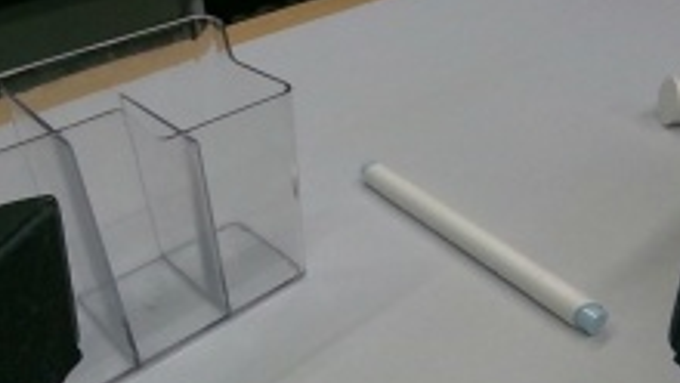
Query: The spot at pixel column 471, row 128 to the marker located at column 477, row 248, how far in centimeters? Format: JSON
Result: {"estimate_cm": 13.1}
Query: The spot at pixel column 174, row 248 to the spot at pixel column 97, row 168, how far in centimeters? Format: JSON
Result: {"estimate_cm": 4.5}
Query: The spot at pixel column 66, row 66 to the spot at pixel column 428, row 276, how far in centimeters? Format: JSON
Result: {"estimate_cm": 16.5}
